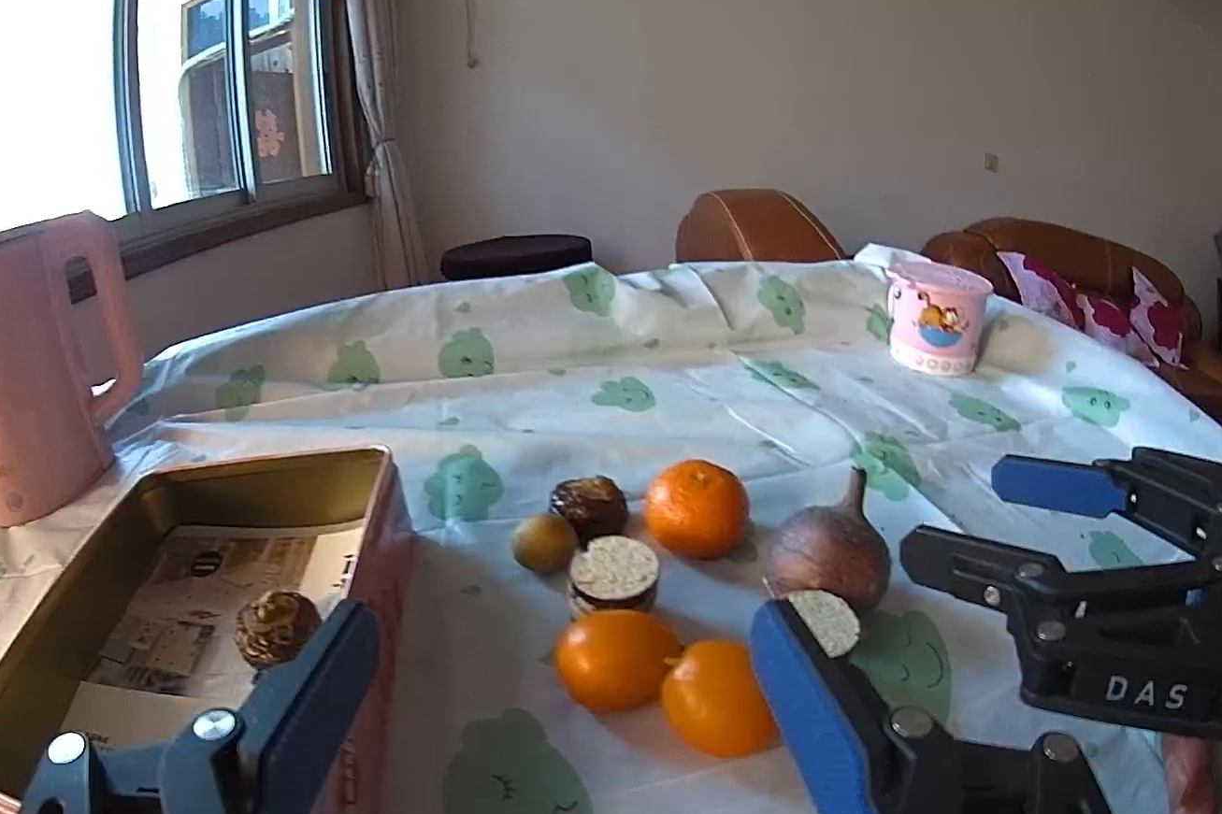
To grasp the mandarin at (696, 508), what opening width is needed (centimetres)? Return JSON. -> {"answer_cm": 4.5}
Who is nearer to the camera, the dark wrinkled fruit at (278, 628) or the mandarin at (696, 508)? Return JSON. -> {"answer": "dark wrinkled fruit"}
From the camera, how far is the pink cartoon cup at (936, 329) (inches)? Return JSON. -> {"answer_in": 15.7}
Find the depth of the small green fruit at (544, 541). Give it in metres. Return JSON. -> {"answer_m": 0.233}
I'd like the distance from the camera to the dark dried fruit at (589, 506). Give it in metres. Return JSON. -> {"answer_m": 0.252}
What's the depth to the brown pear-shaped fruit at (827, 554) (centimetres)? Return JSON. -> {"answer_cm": 18.3}
